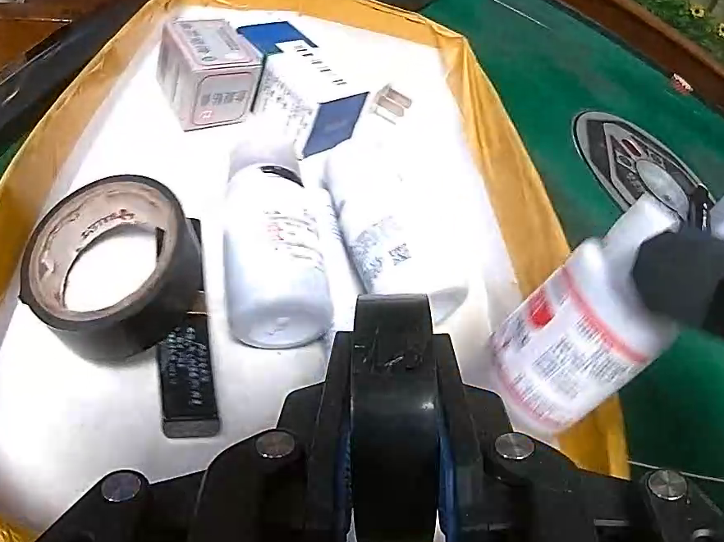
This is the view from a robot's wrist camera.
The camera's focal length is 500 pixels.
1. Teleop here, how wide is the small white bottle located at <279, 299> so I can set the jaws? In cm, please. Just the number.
3
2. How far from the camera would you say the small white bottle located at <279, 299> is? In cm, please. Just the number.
14
